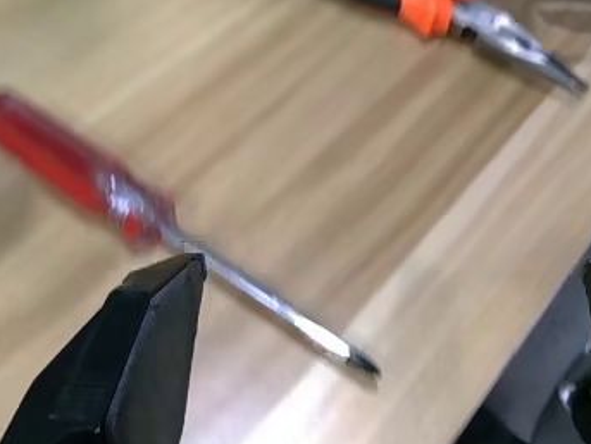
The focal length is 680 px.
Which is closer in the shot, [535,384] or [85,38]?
[85,38]

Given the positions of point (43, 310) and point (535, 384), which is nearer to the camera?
point (43, 310)

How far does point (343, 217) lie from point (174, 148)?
7.5 cm

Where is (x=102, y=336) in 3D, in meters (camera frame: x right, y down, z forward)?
(-0.027, 0.016, 0.095)

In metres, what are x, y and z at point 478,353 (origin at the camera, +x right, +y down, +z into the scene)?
(0.066, 0.048, 0.240)

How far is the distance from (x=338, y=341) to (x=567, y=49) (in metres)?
0.19

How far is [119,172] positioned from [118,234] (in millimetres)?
23

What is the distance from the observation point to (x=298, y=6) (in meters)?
0.33

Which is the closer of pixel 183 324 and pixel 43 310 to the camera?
pixel 183 324

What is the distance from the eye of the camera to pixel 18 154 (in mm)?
265

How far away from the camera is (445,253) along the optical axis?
26.2cm

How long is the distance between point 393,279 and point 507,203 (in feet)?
0.20

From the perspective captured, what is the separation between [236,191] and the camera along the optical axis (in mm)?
273

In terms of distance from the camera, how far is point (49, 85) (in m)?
0.30

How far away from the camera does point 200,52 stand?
31.1 centimetres

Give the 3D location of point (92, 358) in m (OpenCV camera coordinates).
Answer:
(-0.027, 0.018, 0.091)

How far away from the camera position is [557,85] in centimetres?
31.2

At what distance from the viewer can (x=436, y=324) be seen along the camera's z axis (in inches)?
9.67

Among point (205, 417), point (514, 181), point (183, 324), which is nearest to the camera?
point (183, 324)

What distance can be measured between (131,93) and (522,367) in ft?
2.30

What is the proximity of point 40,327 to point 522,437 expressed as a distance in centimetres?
70.2

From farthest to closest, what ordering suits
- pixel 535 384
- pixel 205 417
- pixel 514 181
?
pixel 535 384 → pixel 514 181 → pixel 205 417

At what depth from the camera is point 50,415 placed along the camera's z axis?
81mm
